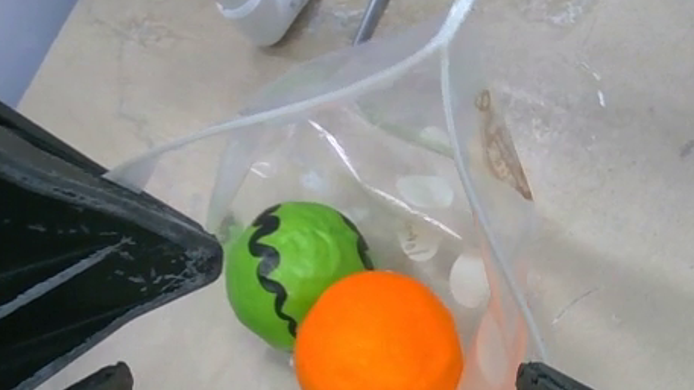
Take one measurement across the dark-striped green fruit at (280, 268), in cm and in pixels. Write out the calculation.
Physical size ≈ 7.5 cm
Endpoints: (236, 315), (337, 209)
Size in pixels = √((337 − 236)² + (315 − 209)²) = 146 px
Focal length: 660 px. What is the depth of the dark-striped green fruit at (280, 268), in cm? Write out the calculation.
Depth = focal length × physical size / size in pixels = 660 × 7.5 / 146 = 33.9 cm
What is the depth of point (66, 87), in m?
0.535
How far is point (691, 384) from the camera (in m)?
0.324
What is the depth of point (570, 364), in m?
0.347
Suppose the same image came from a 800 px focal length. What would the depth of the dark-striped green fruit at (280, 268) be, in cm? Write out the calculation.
Depth = focal length × physical size / size in pixels = 800 × 7.5 / 146 = 41.1 cm
